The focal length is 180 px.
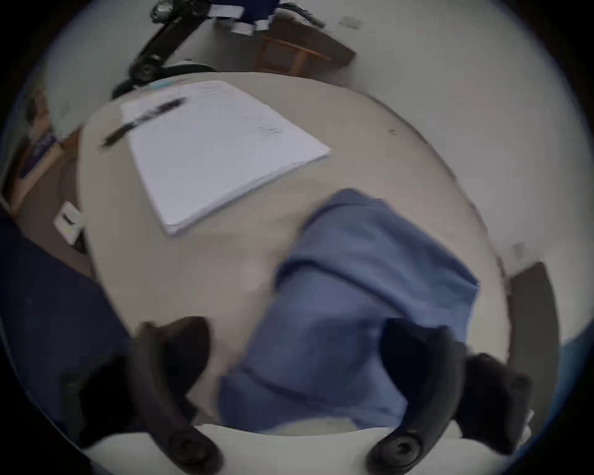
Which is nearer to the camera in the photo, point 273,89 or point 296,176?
point 296,176

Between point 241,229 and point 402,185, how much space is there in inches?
12.89

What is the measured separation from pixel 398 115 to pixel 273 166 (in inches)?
49.25

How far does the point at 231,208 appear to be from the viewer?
159mm

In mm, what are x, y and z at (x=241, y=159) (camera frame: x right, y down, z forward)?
(-62, -88, 178)

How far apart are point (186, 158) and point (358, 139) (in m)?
0.33

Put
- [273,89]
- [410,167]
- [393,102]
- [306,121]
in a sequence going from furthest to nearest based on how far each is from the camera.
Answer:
1. [393,102]
2. [410,167]
3. [273,89]
4. [306,121]

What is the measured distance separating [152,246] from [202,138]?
14.2 centimetres

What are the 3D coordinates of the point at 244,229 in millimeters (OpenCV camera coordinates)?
(-48, -8, 155)

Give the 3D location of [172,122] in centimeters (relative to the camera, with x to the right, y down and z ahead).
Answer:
(-17.7, -16.5, 17.2)

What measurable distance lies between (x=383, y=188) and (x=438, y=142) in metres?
1.17

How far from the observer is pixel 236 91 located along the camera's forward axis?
25.2 centimetres

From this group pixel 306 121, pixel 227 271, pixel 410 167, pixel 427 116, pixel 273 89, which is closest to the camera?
pixel 227 271

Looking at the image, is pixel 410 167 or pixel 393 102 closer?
pixel 410 167

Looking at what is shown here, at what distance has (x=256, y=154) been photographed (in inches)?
7.44

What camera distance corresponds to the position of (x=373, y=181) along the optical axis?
266 mm

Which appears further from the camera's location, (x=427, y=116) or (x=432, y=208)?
(x=427, y=116)

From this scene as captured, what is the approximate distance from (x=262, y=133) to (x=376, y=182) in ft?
0.64

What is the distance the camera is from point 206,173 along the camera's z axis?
0.516ft

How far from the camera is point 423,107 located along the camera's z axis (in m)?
0.76

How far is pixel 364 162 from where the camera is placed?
0.28m

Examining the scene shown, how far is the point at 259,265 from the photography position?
0.15 meters

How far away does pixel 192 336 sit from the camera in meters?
0.07
